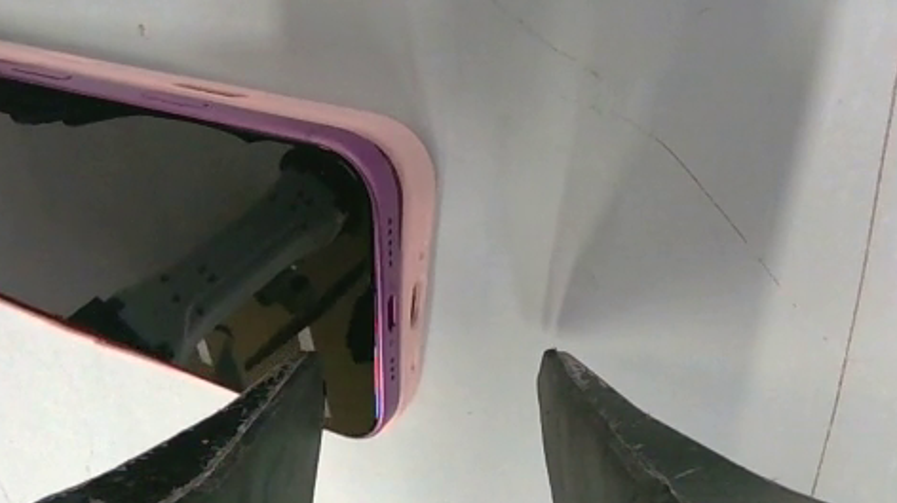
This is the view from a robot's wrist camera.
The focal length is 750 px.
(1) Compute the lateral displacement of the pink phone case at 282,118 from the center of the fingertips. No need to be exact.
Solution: It comes to 0.03 m to the left.
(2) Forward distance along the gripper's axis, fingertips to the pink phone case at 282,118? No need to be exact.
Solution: 0.04 m or so.
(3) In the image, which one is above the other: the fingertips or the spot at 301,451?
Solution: In the image, the fingertips are above the spot at 301,451.
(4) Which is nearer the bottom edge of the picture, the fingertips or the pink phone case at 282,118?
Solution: The fingertips are nearer the bottom of the picture than the pink phone case at 282,118.
